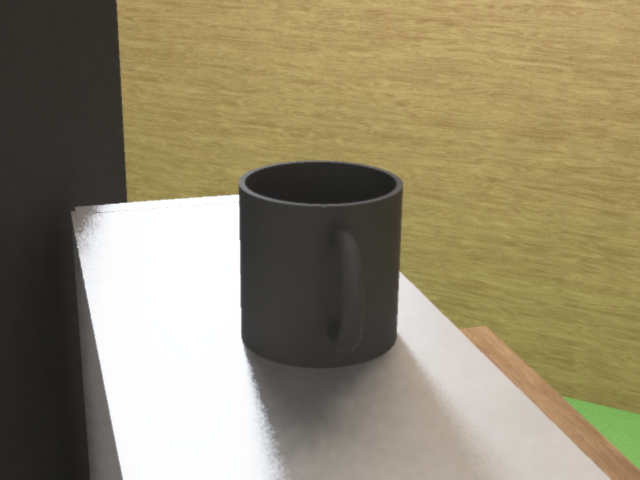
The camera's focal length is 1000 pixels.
### What's the 3D distance the spot at [486, 129] to the mug at [307, 262]? (in feet) Roughly is fine.
8 ft.

### What's the 3D distance the spot at [590, 412] to the spot at [209, 99]? (in feet) Roughly is fine.
5 ft.

### What's the 3D distance the spot at [409, 174] to the spot at [349, 371]? (in feet) Roughly is fine.
9 ft.

